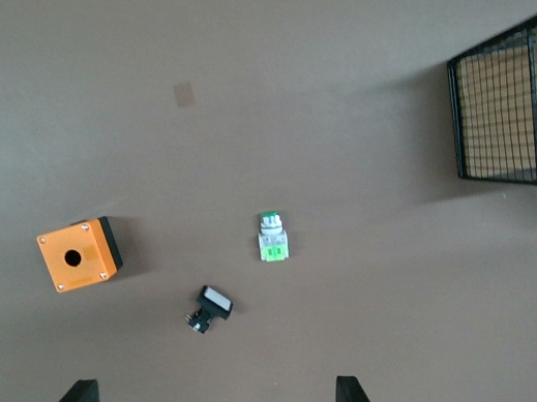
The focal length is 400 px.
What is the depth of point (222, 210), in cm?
55.3
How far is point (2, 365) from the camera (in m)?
0.60
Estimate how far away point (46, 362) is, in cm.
59.8
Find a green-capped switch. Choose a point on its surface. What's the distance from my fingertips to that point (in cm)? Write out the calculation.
Where the fingertips would meet: at (220, 387), depth ≈ 16.4 cm
Green-capped switch: at (273, 239), depth ≈ 53.6 cm
Ahead = object depth − fingertip depth = 53.6 − 16.4 = 37.2 cm
Right of the fingertips ≈ 4.8 cm
Down from the fingertips ≈ -5.8 cm
Distance = √(ahead² + right² + down²) = √(37.2² + 4.8² + (-5.8)²) = 38.0 cm
